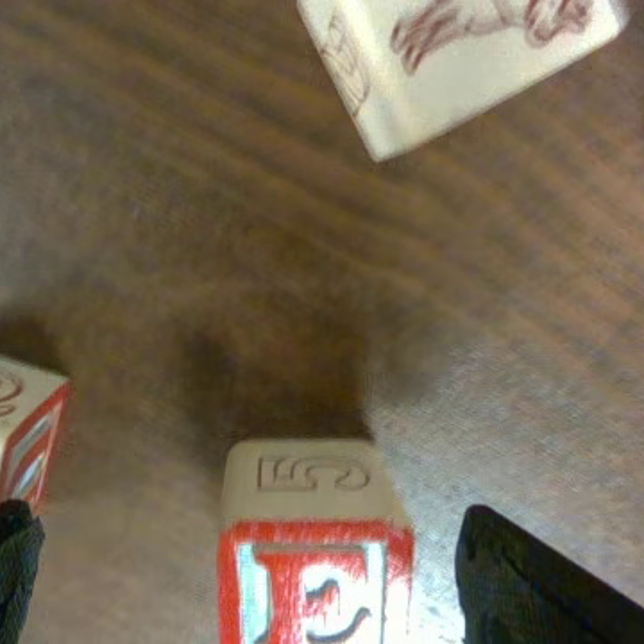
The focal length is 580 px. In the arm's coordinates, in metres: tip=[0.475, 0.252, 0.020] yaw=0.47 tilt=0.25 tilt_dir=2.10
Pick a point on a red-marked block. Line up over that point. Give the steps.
Red-marked block: at (317, 542)
Where the gripper would land: (242, 533)
Gap right in the picture ≈ 0.012 m
Gap up in the picture ≈ 0.002 m
Picture right, in the arm's axes = (cos(yaw), sin(yaw)) = (cos(0.47), sin(0.47)) = (0.892, 0.453)
Picture up, in the arm's axes = (-sin(yaw), cos(yaw)) = (-0.453, 0.892)
Move = gap right × picture right + gap up × picture up = 0.012 × (0.892, 0.453) + 0.002 × (-0.453, 0.892) = (0.010, 0.007) m
Goal = tip + move = (0.475, 0.252) + (0.010, 0.007) = (0.485, 0.259) m
Distance to move = √(0.010² + 0.007²) = 0.012 m
Lined up to begin with (within 0.02 m)? 0.012 < 0.02, so yes
